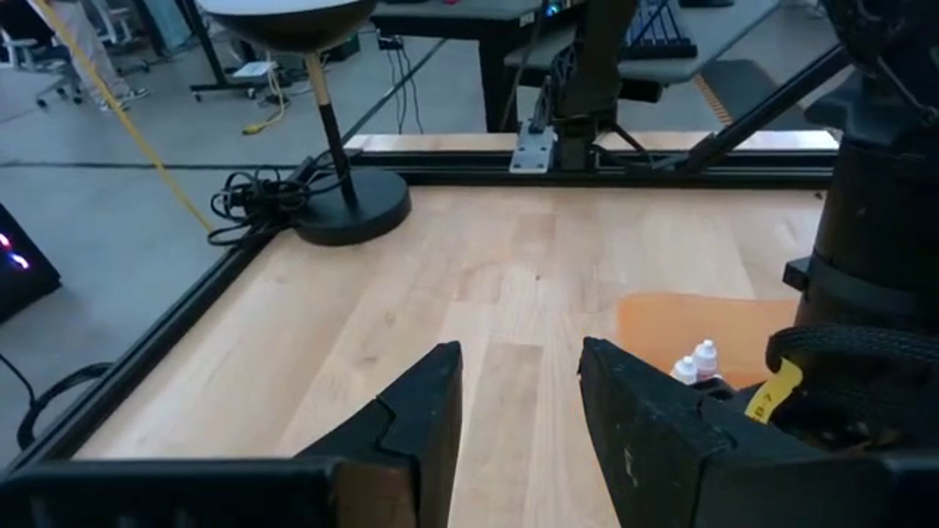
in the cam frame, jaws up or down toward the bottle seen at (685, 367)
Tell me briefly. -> In the picture, down.
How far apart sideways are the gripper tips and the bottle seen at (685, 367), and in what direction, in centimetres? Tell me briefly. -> About 13.7 centimeters to the right.
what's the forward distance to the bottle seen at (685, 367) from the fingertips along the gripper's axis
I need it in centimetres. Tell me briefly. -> Approximately 19.0 centimeters.
